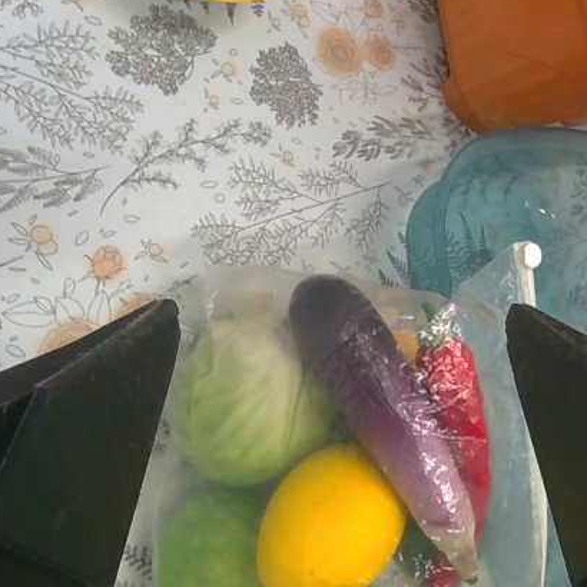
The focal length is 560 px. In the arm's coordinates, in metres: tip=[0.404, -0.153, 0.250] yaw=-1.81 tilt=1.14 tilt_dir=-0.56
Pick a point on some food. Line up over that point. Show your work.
Food: at (334, 523)
Spot straight below the gripper: (127, 328)
Offset right in the picture ≈ 0.072 m
Offset up in the picture ≈ -0.093 m
Picture right, in the arm's axes = (cos(yaw), sin(yaw)) = (cos(-1.81), sin(-1.81)) = (-0.237, -0.972)
Picture up, in the arm's axes = (-sin(yaw), cos(yaw)) = (0.972, -0.237)
Move = offset right × picture right + offset up × picture up = 0.072 × (-0.237, -0.972) + (-0.093) × (0.972, -0.237) = (-0.107, -0.048) m
Goal = tip + move = (0.404, -0.153) + (-0.107, -0.048) = (0.297, -0.201) m
Distance to move = √((-0.107)² + (-0.048)²) = 0.117 m
Lined up before the move (within 0.02 m)? 0.117 ≥ 0.02, so no
